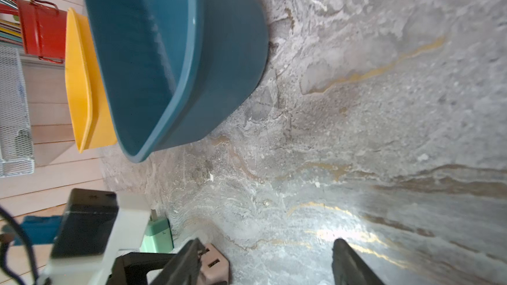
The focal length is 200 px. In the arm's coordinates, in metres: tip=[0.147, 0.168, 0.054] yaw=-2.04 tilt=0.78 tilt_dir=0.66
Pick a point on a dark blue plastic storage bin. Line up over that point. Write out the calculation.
Dark blue plastic storage bin: pixel (178, 26)
Spot straight below the gripper: (316, 213)
Gap right in the picture ≈ -0.172 m
Gap up in the picture ≈ 0.145 m
Picture right, in the arm's axes = (cos(yaw), sin(yaw)) = (cos(-2.04), sin(-2.04)) = (-0.452, -0.892)
Picture up, in the arm's axes = (-sin(yaw), cos(yaw)) = (0.892, -0.452)
Move = gap right × picture right + gap up × picture up = -0.172 × (-0.452, -0.892) + 0.145 × (0.892, -0.452) = (0.207, 0.088) m
Target = tip + move = (0.147, 0.168) + (0.207, 0.088) = (0.354, 0.256) m
Length of the move = √(0.207² + 0.088²) = 0.225 m
Lined up to begin with (within 0.02 m)? 0.225 ≥ 0.02, so no
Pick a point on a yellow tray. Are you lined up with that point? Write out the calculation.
Yellow tray: pixel (91, 119)
Spot straight below the gripper: (316, 213)
Gap right in the picture ≈ -0.310 m
Gap up in the picture ≈ 0.046 m
Picture right, in the arm's axes = (cos(yaw), sin(yaw)) = (cos(-2.04), sin(-2.04)) = (-0.452, -0.892)
Picture up, in the arm's axes = (-sin(yaw), cos(yaw)) = (0.892, -0.452)
Move = gap right × picture right + gap up × picture up = -0.310 × (-0.452, -0.892) + 0.046 × (0.892, -0.452) = (0.181, 0.256) m
Target = tip + move = (0.147, 0.168) + (0.181, 0.256) = (0.328, 0.424) m
Length of the move = √(0.181² + 0.256²) = 0.314 m
Lined up (within 0.02 m)? 0.314 ≥ 0.02, so no
